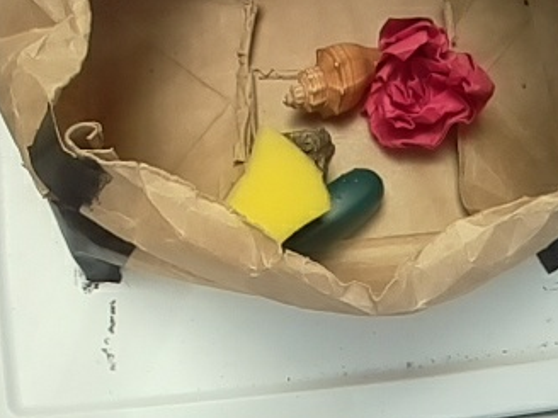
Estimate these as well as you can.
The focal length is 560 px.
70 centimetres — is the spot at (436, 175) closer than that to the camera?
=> Yes.
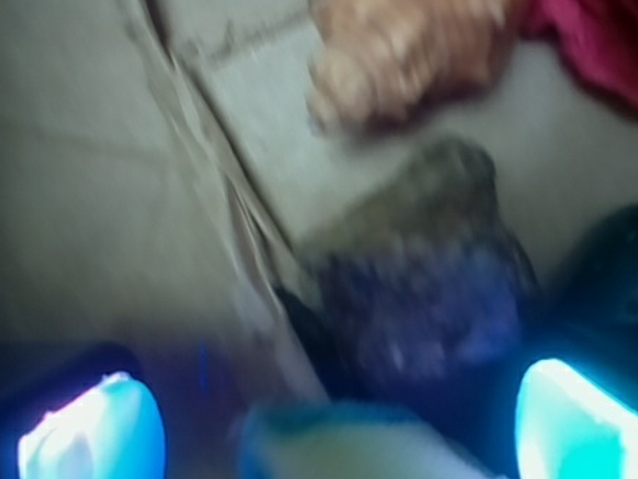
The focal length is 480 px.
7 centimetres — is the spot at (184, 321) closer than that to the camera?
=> No.
